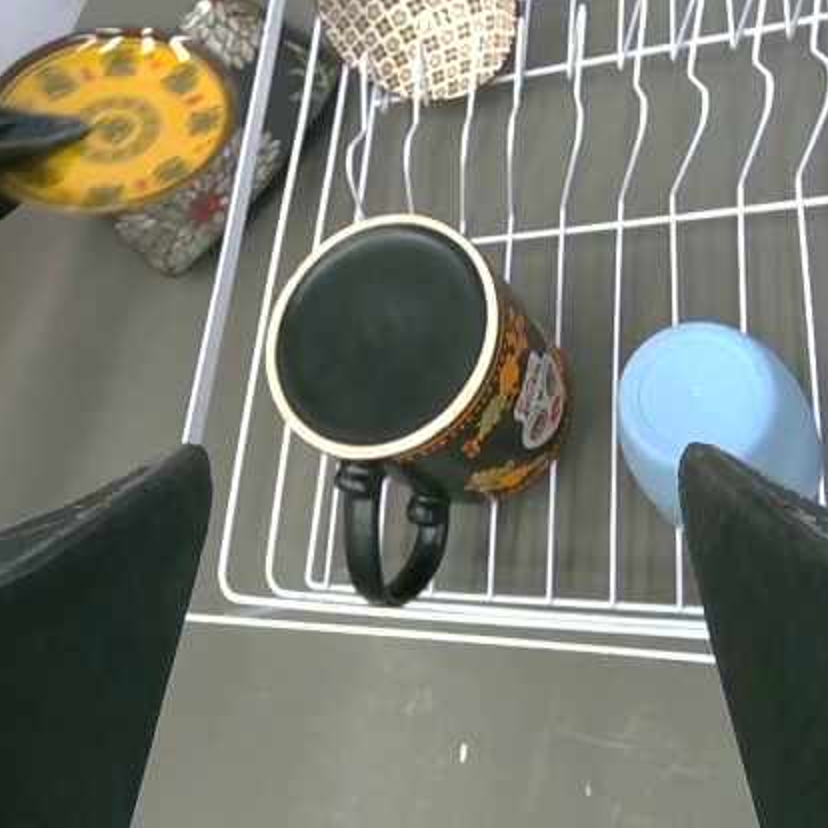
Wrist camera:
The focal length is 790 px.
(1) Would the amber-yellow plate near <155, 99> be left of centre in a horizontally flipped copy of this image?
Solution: no
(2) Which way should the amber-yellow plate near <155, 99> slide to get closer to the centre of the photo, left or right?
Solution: right
